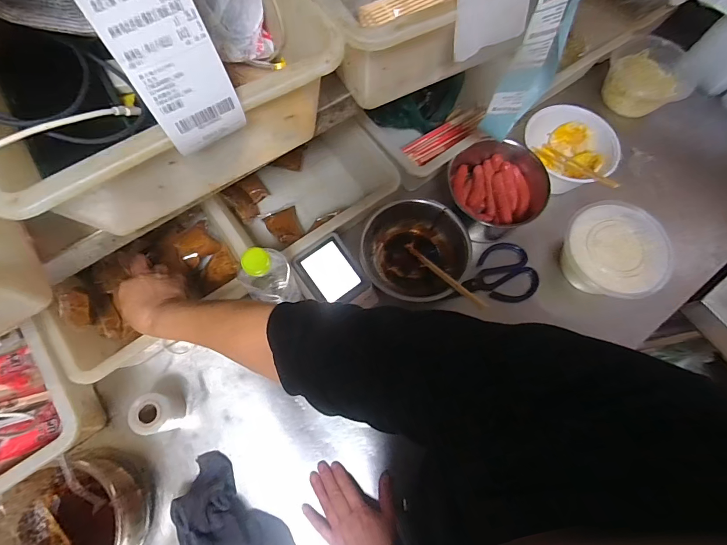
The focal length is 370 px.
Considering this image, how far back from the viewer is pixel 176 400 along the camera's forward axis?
592 mm

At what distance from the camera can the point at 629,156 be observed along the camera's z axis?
750 millimetres

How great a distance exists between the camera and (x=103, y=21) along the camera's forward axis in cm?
20.2

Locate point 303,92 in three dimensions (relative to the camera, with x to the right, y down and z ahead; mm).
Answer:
(-52, -155, 320)

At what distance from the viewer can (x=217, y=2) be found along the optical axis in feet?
1.085

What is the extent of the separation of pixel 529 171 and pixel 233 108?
549 mm

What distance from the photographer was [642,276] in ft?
1.971

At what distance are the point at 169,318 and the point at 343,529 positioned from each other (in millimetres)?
368

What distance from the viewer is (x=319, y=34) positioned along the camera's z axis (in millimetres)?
299

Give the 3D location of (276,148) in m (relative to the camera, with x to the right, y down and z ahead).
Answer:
(-0.086, -0.124, 0.371)

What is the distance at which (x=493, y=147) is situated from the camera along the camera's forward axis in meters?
0.695

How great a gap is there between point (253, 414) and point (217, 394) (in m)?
0.066

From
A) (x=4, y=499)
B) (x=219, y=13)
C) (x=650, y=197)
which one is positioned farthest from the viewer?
(x=650, y=197)

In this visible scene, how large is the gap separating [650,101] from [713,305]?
0.427m

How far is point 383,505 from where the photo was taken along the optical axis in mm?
535

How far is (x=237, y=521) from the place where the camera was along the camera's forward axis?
0.503 meters

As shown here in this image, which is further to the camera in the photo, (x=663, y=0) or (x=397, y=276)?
(x=663, y=0)

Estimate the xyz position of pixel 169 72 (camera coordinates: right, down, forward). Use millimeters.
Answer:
(-120, -124, 230)

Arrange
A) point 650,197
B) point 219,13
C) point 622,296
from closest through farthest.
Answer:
point 219,13
point 622,296
point 650,197

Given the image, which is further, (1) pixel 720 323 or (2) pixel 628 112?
(2) pixel 628 112

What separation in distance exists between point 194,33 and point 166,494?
597 millimetres

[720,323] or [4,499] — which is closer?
[4,499]
